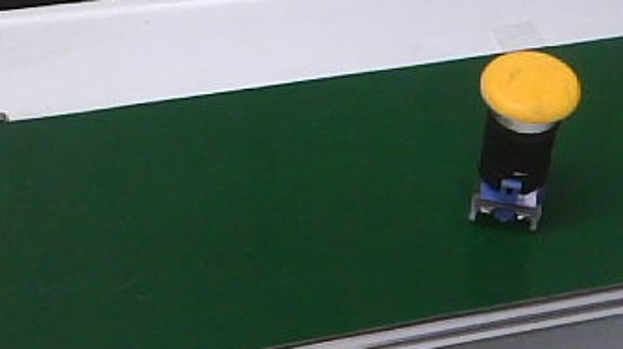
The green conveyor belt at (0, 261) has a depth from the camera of 0.377 m.
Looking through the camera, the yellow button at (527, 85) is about 0.338 m away.
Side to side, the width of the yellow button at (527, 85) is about 0.036 m.
